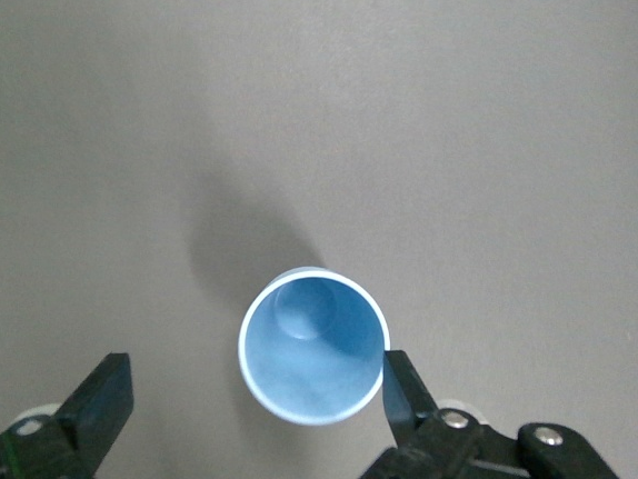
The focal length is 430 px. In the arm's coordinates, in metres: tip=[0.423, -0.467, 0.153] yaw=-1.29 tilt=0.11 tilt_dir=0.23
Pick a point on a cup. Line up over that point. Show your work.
Cup: pixel (312, 346)
Where the gripper would land: (271, 307)
Gap right in the picture ≈ 0.029 m
Gap up in the picture ≈ -0.026 m
Picture right, in the arm's axes = (cos(yaw), sin(yaw)) = (cos(-1.29), sin(-1.29)) = (0.277, -0.961)
Picture up, in the arm's axes = (-sin(yaw), cos(yaw)) = (0.961, 0.277)
Move = gap right × picture right + gap up × picture up = 0.029 × (0.277, -0.961) + (-0.026) × (0.961, 0.277) = (-0.017, -0.035) m
Goal = tip + move = (0.423, -0.467) + (-0.017, -0.035) = (0.406, -0.502) m
Length of the move = √((-0.017)² + (-0.035)²) = 0.039 m
Lined up before the move (within 0.02 m)? 0.039 ≥ 0.02, so no
